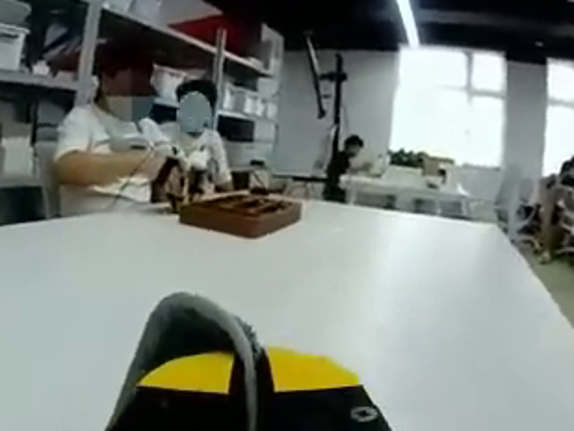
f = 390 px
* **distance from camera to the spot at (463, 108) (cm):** 519.0
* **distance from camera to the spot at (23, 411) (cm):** 25.6
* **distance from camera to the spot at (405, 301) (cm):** 65.5
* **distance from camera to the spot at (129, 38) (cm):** 266.2
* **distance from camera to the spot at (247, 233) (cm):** 99.7
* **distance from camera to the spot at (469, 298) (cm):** 68.2
